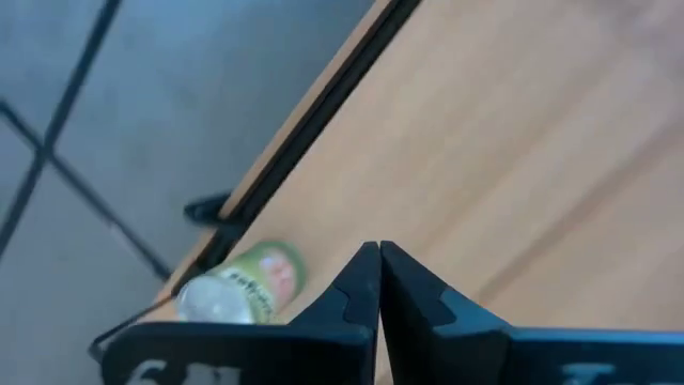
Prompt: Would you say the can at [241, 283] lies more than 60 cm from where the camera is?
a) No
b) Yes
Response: a)

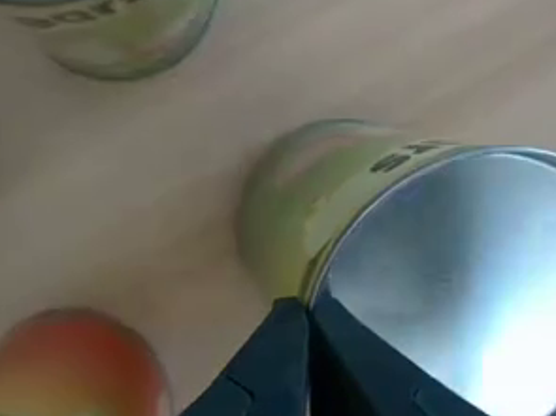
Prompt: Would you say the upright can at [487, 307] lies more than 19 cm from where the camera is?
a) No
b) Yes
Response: a)

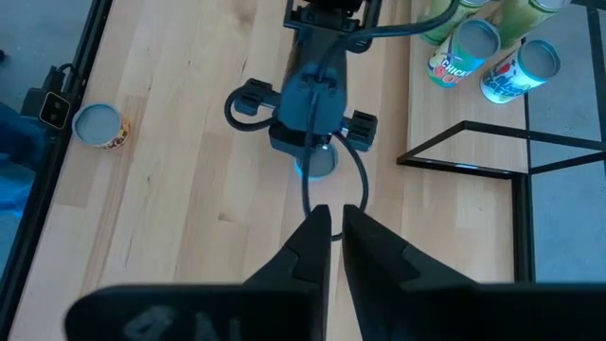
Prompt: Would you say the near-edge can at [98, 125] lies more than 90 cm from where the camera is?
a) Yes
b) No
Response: b)

